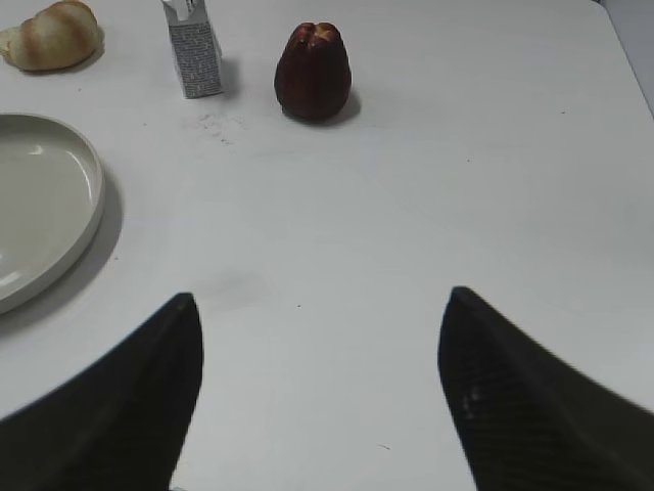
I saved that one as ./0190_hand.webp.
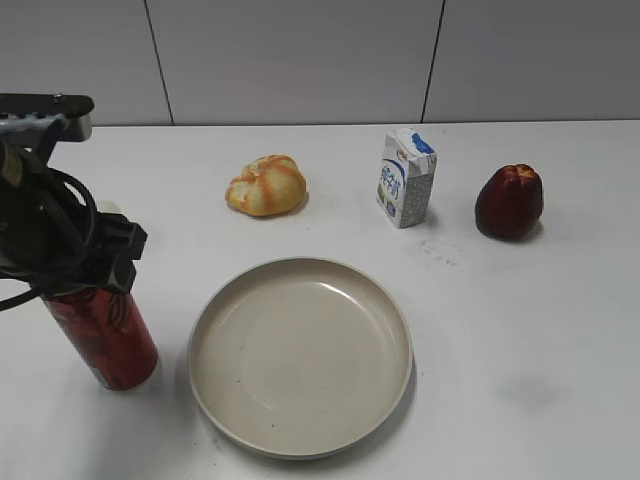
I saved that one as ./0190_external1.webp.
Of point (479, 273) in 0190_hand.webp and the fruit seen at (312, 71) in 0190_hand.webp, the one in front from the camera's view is point (479, 273) in 0190_hand.webp.
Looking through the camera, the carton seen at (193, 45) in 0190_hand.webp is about 49.3 cm away.
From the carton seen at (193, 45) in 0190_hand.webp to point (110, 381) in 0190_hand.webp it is 47.1 cm.
